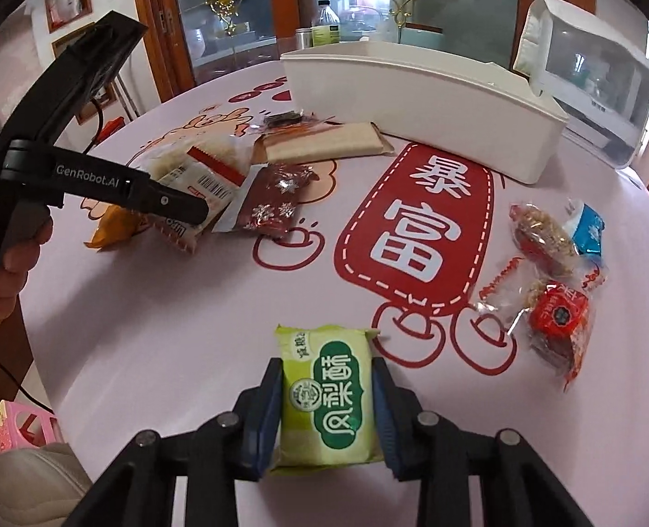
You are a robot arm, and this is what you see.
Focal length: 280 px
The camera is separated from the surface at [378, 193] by 20.3 centimeters.
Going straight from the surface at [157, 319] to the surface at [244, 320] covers 5.7 centimeters.
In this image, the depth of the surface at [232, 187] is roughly 19.8 centimeters.
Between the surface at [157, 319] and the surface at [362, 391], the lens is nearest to the surface at [362, 391].
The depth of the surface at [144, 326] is 14.0 centimeters.
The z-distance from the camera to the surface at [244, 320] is 14.1 centimeters.
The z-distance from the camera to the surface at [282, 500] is 8.3 centimeters.
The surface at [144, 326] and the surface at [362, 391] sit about 13.2 centimeters from each other.
